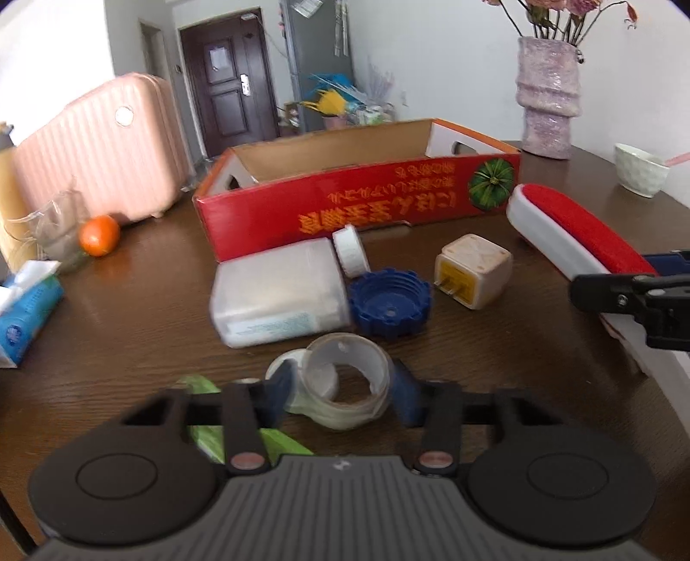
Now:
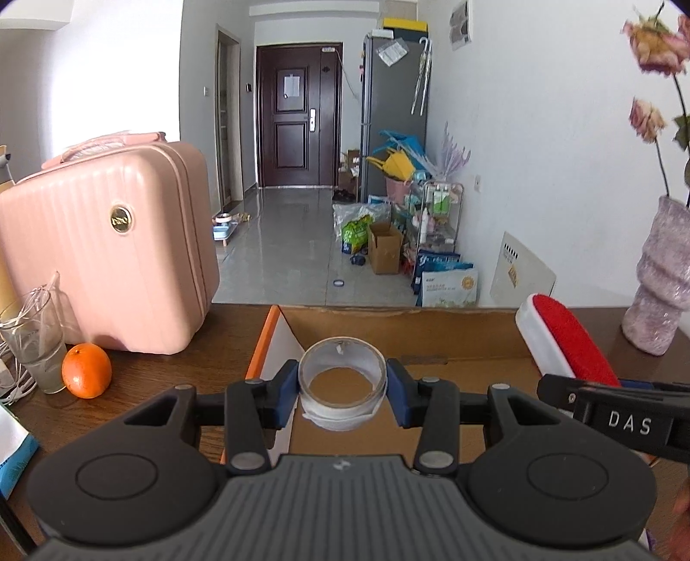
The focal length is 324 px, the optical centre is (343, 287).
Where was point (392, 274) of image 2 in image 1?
hidden
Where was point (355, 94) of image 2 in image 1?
[281, 51]
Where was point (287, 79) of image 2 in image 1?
[213, 52]
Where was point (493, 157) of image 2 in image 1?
[412, 72]
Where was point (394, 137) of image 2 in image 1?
[323, 79]
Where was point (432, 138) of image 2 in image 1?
[359, 73]
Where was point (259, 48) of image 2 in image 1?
[181, 30]
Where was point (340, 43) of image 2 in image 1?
[257, 9]
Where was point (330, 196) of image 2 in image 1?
hidden
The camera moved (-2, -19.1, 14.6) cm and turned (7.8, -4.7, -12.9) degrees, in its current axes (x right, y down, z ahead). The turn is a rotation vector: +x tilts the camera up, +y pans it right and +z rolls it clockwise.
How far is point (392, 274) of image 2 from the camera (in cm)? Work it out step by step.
Same point in image 1: hidden, so can't triangulate
Estimated depth: about 216.7 cm
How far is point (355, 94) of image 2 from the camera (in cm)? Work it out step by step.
Same point in image 1: (281, 51)
Lens distortion: too large to triangulate
Estimated depth: about 377.4 cm
